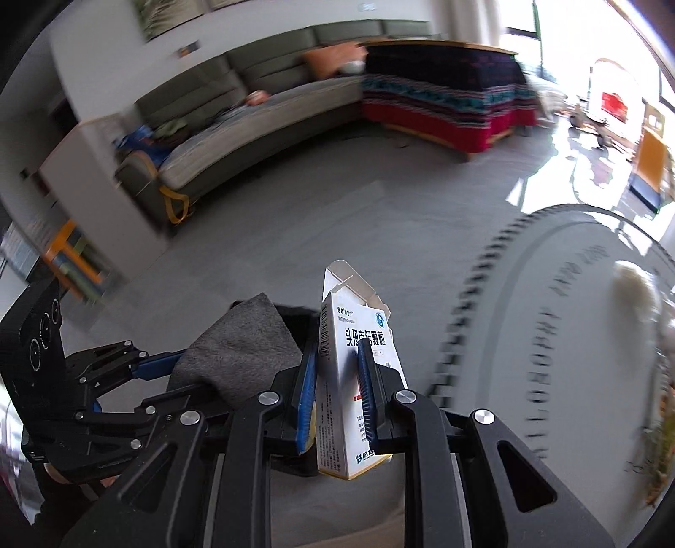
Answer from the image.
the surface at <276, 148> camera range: 53.3 inches
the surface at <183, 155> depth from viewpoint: 41.0 inches
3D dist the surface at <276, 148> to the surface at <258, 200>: 14.3 inches
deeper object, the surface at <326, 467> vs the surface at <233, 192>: the surface at <233, 192>
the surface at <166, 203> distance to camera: 44.8 inches
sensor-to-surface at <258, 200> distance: 51.4 inches
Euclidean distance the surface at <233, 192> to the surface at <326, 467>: 64.8 inches
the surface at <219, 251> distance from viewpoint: 44.6 inches
